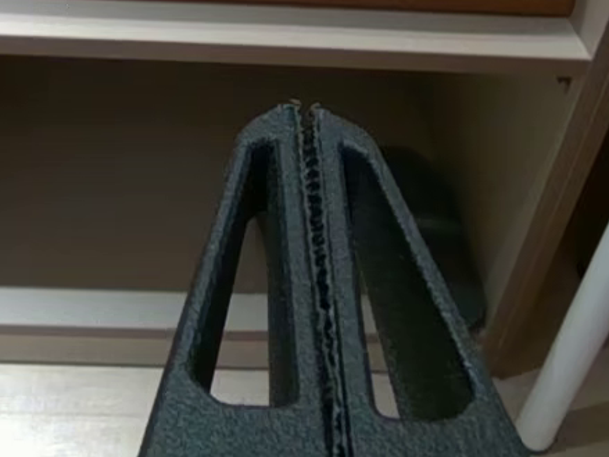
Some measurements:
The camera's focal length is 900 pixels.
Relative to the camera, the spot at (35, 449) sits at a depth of 88.8 centimeters.
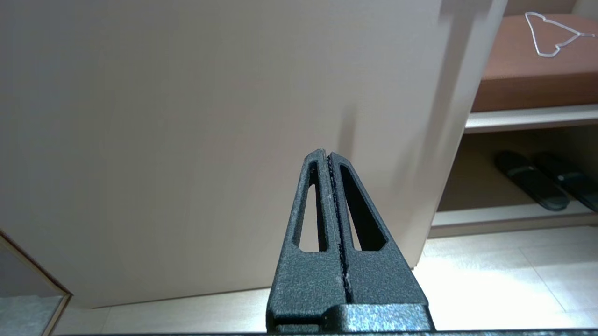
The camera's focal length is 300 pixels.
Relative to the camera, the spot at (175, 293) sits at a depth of 83.4 centimeters.
